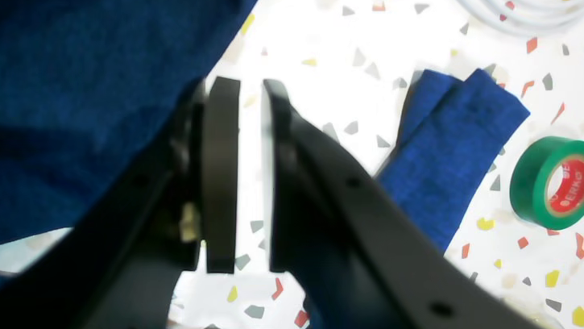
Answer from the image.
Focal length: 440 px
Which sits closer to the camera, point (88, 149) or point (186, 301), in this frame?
point (88, 149)
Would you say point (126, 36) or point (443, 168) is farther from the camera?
point (443, 168)
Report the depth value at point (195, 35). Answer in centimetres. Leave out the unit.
17.1
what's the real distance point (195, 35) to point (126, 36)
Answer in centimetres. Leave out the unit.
2.7
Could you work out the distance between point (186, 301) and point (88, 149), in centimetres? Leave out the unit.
8.3
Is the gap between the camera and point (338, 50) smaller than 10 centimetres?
no
